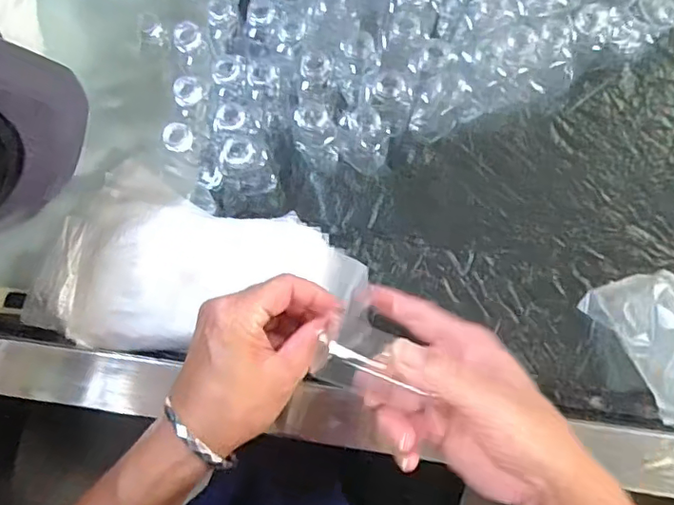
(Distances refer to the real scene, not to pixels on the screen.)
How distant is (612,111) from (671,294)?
149mm

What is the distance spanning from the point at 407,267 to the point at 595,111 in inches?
7.68

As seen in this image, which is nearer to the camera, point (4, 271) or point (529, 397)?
point (529, 397)

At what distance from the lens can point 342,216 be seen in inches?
16.99

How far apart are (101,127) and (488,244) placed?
0.325 metres

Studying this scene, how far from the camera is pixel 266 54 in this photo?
39.5cm

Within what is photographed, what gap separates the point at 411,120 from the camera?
0.426 metres

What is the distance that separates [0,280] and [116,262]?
144mm

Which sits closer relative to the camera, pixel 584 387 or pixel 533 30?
pixel 533 30

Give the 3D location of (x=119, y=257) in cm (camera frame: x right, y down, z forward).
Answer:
(-15.1, 0.3, 38.0)

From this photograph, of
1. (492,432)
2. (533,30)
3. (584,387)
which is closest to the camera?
(492,432)

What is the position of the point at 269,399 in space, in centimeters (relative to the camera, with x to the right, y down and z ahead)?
(-3.7, 8.0, 30.6)

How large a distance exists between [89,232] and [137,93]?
0.136 metres

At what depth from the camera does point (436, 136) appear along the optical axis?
433 mm

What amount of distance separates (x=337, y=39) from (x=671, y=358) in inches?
12.44

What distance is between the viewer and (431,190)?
433 millimetres

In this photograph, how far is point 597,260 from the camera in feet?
1.399

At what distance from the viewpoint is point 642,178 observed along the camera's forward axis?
434 millimetres

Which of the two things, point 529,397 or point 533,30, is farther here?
point 533,30

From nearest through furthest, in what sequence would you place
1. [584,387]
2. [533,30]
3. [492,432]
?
[492,432]
[533,30]
[584,387]

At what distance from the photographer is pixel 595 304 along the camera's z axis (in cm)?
41.0

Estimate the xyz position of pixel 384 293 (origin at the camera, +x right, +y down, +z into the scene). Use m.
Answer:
(0.029, 0.025, 0.343)

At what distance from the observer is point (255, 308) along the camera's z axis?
30.6 cm
